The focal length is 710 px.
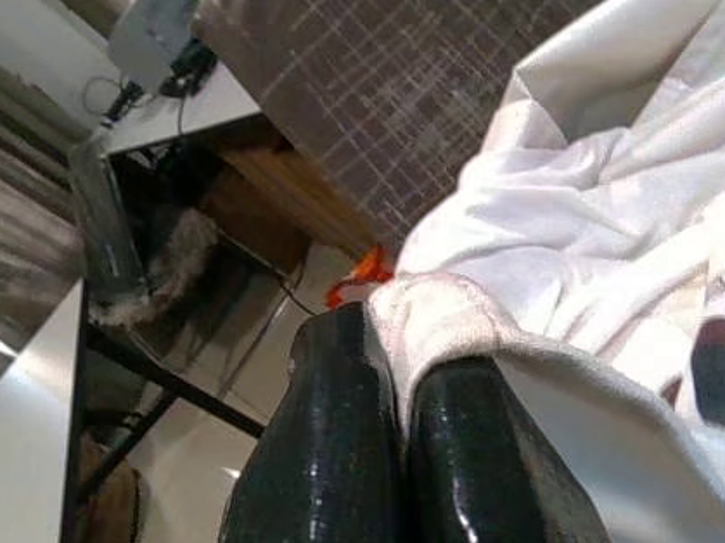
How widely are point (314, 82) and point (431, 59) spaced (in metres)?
0.090

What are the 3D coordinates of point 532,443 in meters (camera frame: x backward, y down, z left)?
(-0.068, 0.017, -0.016)

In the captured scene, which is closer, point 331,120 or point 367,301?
point 367,301

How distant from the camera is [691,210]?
335mm

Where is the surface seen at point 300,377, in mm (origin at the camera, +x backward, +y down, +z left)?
(-75, 11, 7)

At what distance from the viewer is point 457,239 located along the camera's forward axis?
0.332 meters

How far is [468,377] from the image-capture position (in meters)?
0.074

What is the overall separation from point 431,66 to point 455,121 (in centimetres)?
4.5

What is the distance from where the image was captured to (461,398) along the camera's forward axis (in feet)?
0.232

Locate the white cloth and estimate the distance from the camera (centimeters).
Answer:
[452,327], 8.3 centimeters

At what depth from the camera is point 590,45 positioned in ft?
1.140

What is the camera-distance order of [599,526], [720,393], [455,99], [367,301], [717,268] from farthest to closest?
1. [455,99]
2. [717,268]
3. [720,393]
4. [367,301]
5. [599,526]

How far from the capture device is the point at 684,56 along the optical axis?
1.169ft

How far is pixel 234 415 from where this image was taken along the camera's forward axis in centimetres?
124.1

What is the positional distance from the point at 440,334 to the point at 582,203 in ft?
0.896

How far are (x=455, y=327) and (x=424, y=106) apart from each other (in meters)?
0.465

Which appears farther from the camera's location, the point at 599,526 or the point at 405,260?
the point at 405,260

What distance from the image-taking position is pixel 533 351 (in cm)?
9.2
